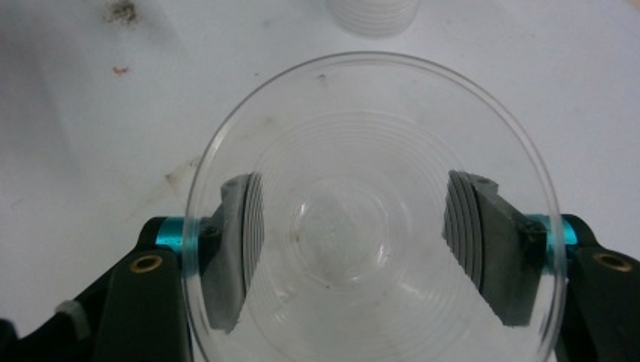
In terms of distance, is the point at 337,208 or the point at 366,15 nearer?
the point at 337,208

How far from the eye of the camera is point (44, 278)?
0.173 meters

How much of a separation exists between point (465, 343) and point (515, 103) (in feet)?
0.511

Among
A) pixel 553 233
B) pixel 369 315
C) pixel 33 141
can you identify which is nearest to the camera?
pixel 553 233

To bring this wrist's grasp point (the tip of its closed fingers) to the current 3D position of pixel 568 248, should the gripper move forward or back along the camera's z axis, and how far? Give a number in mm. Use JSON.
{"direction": "back", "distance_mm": 43}

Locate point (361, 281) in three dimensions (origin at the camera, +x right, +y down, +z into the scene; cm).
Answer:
(2.2, 5.3, 17.4)

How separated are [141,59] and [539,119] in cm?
27.3

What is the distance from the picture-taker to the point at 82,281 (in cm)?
17.3

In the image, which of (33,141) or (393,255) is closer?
(393,255)

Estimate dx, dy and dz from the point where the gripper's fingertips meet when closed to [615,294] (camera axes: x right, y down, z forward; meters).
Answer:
(0.042, 0.013, -0.057)

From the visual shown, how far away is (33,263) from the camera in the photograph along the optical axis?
17.6 cm

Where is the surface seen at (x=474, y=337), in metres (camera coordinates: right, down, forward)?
(0.079, 0.080, 0.166)

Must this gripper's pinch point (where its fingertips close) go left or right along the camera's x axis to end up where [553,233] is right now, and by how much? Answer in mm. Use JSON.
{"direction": "right", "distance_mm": 43}

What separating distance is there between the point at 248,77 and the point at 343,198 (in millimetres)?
107

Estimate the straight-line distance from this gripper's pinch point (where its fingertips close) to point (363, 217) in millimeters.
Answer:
75

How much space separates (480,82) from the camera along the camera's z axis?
22.5 centimetres

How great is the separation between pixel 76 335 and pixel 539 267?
9.2 cm

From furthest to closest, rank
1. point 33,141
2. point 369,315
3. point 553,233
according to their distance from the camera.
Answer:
1. point 33,141
2. point 369,315
3. point 553,233

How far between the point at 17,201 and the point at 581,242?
0.260 m

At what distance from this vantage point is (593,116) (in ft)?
0.709

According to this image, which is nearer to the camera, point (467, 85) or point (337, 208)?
point (337, 208)

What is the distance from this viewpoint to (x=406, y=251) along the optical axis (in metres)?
0.179

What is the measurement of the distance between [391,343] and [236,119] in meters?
0.155

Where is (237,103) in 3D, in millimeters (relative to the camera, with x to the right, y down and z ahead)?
(-54, -51, 215)

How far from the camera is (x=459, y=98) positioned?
219mm

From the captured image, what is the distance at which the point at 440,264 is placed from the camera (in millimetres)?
175

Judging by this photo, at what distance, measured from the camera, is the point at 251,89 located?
0.718 ft
